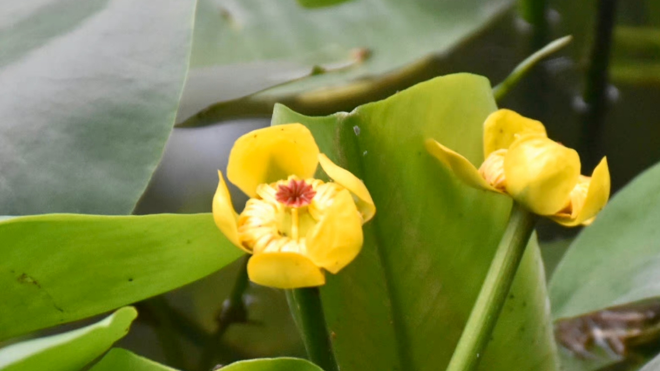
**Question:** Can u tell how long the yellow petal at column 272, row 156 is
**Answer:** I'd put the yellow petal at column 272, row 156 at 0.024 m.

